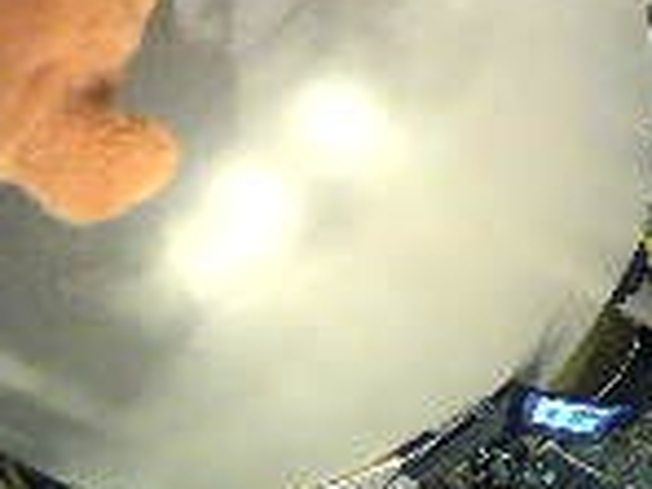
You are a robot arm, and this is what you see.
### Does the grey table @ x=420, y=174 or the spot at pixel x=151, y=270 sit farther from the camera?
grey table @ x=420, y=174

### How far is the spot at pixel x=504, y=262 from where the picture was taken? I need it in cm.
32.9

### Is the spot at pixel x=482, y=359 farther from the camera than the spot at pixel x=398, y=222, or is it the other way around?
spot at pixel x=482, y=359

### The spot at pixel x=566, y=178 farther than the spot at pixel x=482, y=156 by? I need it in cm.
9.4

